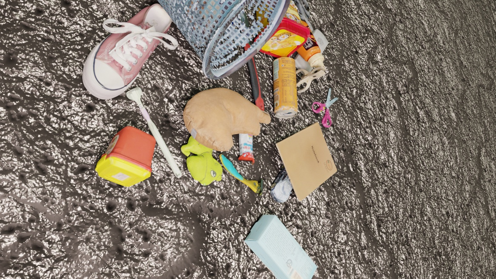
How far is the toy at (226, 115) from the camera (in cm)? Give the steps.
Edge pixels: (196, 94), (256, 135)
Physical size across the view ≈ 15.6 cm
Size in pixels = √((256 - 196)² + (135 - 94)²) = 73 px
Focal length ≈ 360 px
Distance from the camera = focal length × physical size / size in pixels = 360 × 15.6 / 73 = 76.9 cm
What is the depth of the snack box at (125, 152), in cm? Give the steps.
Edge pixels: (141, 130), (116, 183)
Physical size across the view ≈ 10.0 cm
Size in pixels = √((141 - 116)² + (183 - 130)²) = 59 px
Distance from the camera = focal length × physical size / size in pixels = 360 × 10.0 / 59 = 61.0 cm
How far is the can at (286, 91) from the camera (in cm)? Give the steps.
Edge pixels: (283, 56), (285, 118)
Physical size across the view ≈ 15.5 cm
Size in pixels = √((285 - 283)² + (118 - 56)²) = 62 px
Distance from the camera = focal length × physical size / size in pixels = 360 × 15.5 / 62 = 90.0 cm
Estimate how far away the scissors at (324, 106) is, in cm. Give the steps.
Edge pixels: (313, 102), (330, 126)
Physical size across the view ≈ 8.4 cm
Size in pixels = √((330 - 313)² + (126 - 102)²) = 29 px
Distance from the camera = focal length × physical size / size in pixels = 360 × 8.4 / 29 = 104.3 cm
